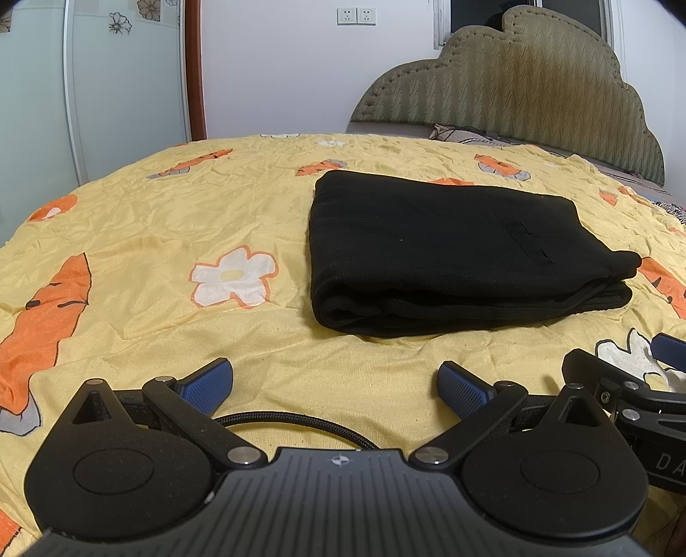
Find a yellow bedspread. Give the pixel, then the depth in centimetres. (172, 223), 28.1 centimetres
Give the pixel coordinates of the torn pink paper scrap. not in this picture
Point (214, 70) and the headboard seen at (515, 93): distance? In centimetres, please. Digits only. 140.6
